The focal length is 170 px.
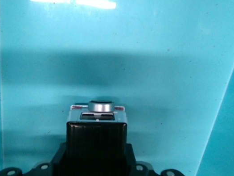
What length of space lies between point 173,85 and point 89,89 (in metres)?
0.083

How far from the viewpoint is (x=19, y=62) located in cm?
14.3

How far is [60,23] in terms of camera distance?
0.140 metres

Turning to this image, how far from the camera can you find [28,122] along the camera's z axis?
0.159 m

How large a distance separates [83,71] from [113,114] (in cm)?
4.7

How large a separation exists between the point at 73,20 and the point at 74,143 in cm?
9.7

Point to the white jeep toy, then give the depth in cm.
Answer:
(96, 117), 13.4 cm

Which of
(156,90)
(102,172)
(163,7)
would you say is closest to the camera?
(102,172)

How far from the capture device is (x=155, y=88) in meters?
0.170

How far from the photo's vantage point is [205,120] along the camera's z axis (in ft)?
0.626

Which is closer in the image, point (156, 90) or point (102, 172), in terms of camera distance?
point (102, 172)

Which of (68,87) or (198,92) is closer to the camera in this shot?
(68,87)

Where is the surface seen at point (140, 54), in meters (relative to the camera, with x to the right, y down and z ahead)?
(0.021, -0.030, 0.159)

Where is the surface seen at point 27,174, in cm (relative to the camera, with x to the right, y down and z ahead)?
(-6.0, 5.9, 11.2)

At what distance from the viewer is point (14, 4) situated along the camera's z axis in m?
0.130

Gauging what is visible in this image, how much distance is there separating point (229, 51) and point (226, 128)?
3.04 inches

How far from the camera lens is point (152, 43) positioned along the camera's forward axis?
0.157m

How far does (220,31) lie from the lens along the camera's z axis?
0.164 meters
